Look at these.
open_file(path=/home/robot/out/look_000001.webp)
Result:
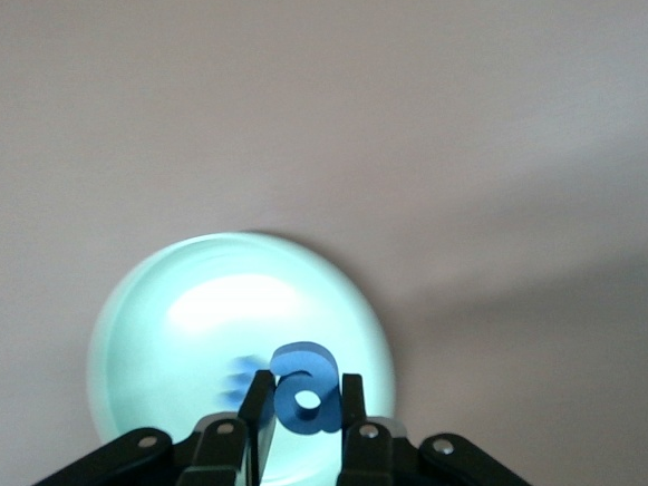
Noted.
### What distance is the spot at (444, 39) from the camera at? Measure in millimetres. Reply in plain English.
The depth of the spot at (444, 39) is 281 millimeters.

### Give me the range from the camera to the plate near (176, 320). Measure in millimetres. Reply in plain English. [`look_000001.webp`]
The estimated depth of the plate near (176, 320) from the camera is 310 millimeters.

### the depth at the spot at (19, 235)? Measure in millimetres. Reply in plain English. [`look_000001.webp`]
The depth of the spot at (19, 235) is 337 millimeters.

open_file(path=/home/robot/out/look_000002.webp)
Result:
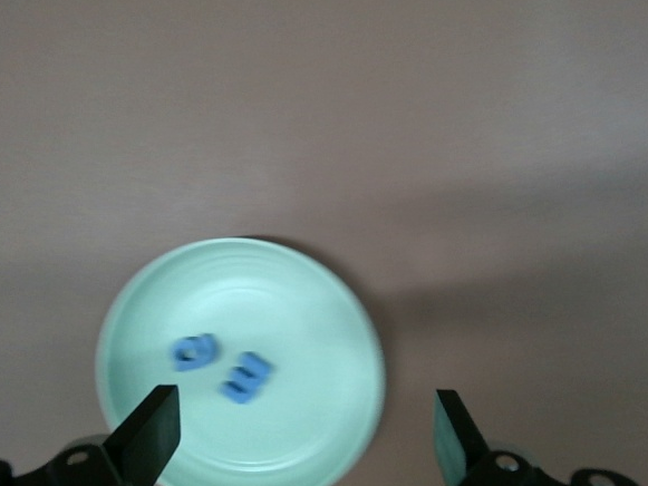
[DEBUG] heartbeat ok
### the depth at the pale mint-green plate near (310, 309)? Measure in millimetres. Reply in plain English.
The camera depth at the pale mint-green plate near (310, 309) is 312 millimeters.

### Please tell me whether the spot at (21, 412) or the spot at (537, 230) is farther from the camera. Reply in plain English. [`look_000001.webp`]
Given the spot at (21, 412) and the spot at (537, 230), the farther one from the lens is the spot at (21, 412).

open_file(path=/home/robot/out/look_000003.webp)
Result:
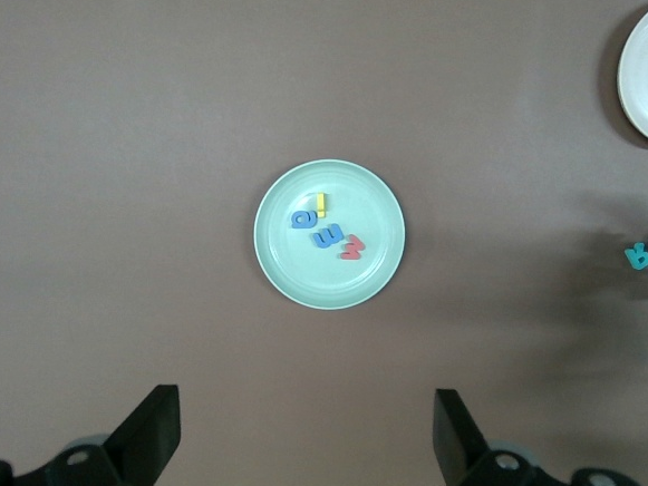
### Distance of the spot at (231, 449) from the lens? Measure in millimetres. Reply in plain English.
The z-distance from the camera to the spot at (231, 449) is 641 millimeters.

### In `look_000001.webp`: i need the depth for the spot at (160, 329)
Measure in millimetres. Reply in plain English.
The camera is separated from the spot at (160, 329) by 311 millimeters.

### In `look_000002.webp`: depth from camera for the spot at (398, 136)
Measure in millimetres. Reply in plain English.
The z-distance from the camera to the spot at (398, 136) is 307 millimeters.

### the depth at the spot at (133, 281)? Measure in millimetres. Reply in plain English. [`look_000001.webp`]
The spot at (133, 281) lies at roughly 295 millimeters from the camera.

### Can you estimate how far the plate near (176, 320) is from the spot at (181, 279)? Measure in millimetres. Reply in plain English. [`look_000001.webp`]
The spot at (181, 279) and the plate near (176, 320) sit about 31 millimeters from each other.

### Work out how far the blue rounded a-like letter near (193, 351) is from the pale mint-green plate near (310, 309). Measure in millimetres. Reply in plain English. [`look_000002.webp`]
The segment joining the blue rounded a-like letter near (193, 351) and the pale mint-green plate near (310, 309) has a length of 94 millimeters.

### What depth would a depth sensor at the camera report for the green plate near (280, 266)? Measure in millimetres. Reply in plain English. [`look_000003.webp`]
The distance between the lens and the green plate near (280, 266) is 594 millimeters.

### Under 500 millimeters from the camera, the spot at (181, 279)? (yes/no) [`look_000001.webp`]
yes

